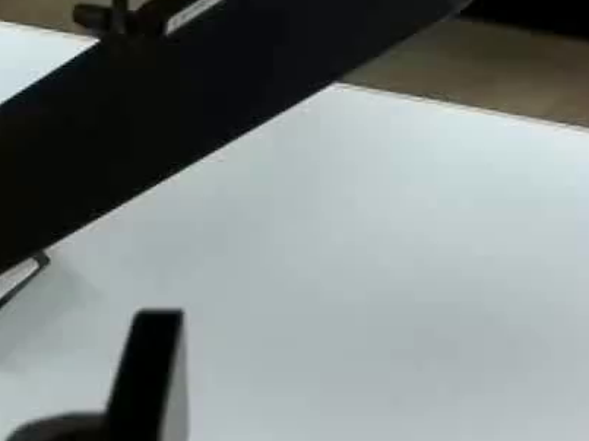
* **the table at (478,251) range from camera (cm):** 59.6
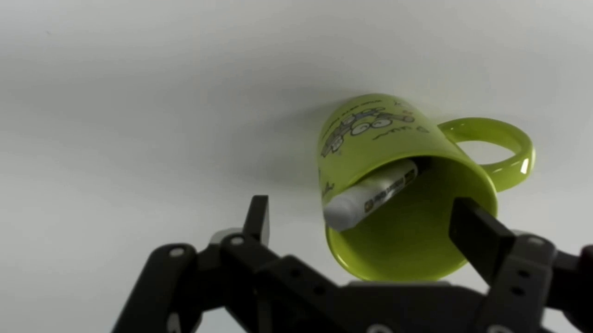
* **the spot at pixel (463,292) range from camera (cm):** 9.3
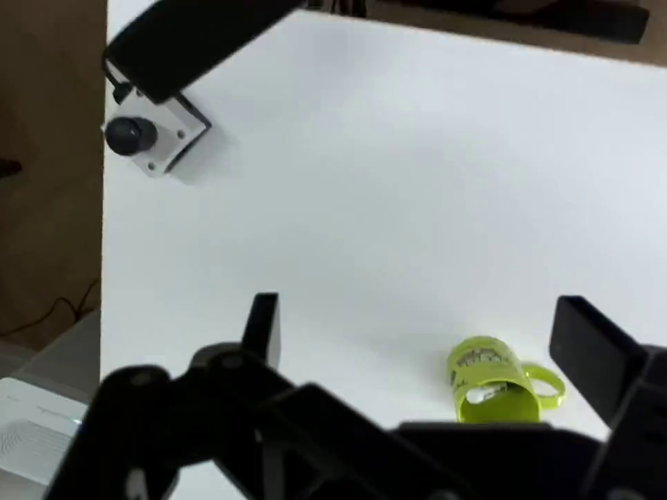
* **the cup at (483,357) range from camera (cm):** 56.9
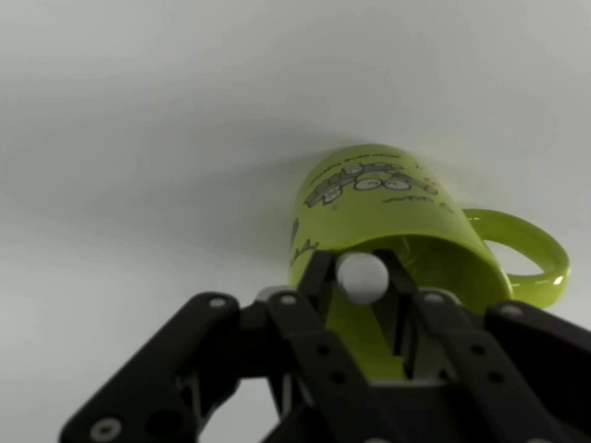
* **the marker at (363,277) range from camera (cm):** 14.7
